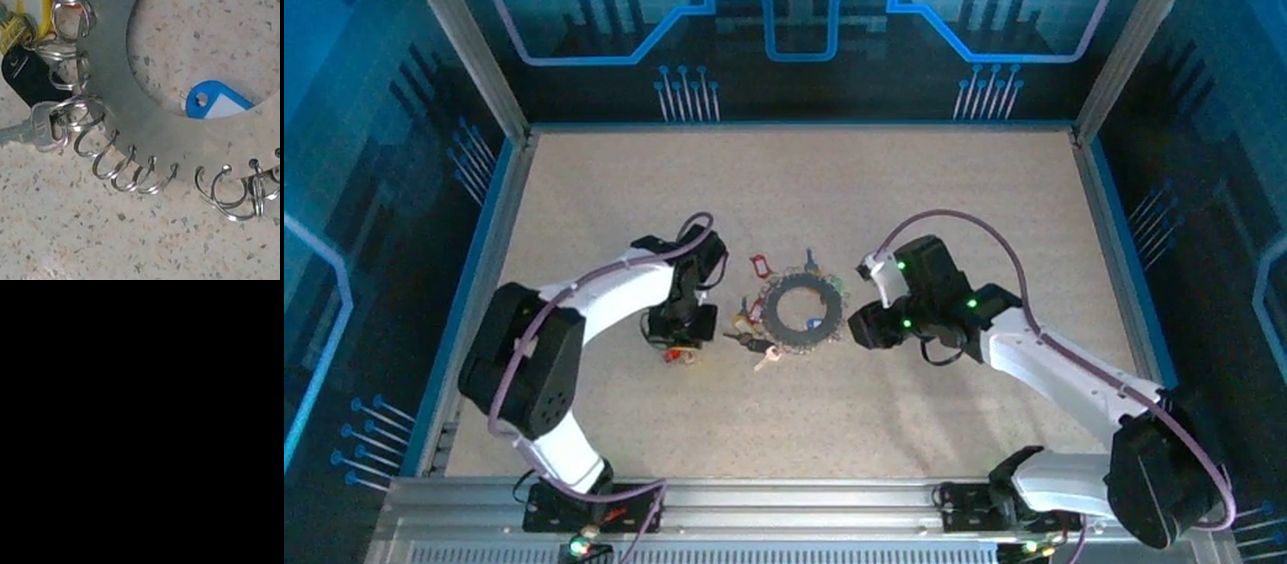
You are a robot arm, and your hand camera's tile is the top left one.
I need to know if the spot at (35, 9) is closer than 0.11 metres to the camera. No
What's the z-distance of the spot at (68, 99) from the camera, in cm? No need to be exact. 24 centimetres
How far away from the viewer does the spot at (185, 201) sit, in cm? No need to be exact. 21 centimetres
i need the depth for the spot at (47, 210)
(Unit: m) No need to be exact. 0.24 metres
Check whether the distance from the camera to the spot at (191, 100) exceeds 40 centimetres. No
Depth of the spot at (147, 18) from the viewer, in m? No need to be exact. 0.24 metres
